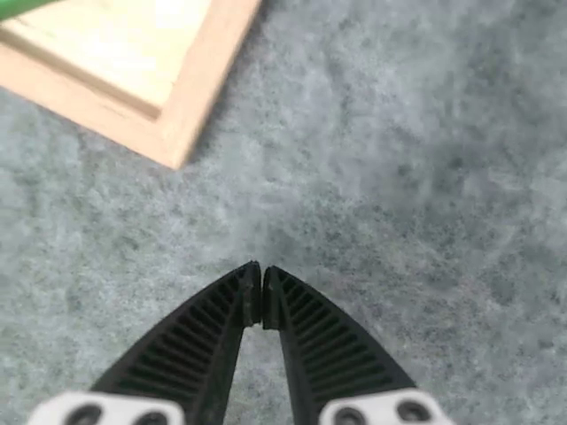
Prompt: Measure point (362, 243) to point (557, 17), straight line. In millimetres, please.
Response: 92 millimeters

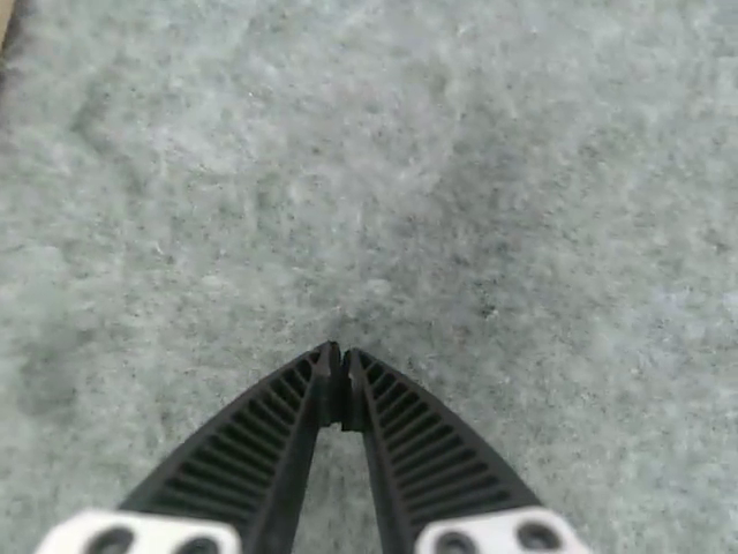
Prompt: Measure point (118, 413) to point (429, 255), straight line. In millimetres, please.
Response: 99 millimeters

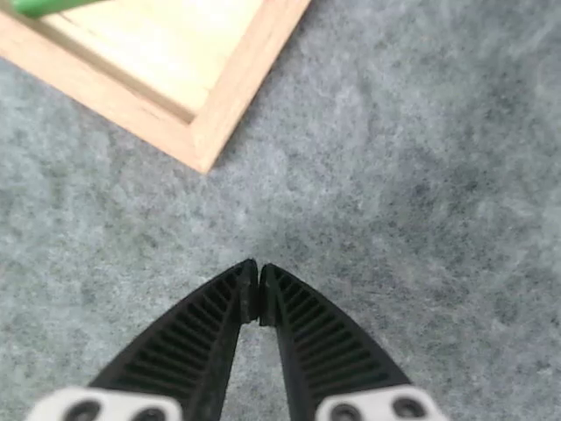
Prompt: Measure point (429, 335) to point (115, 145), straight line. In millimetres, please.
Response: 124 millimeters

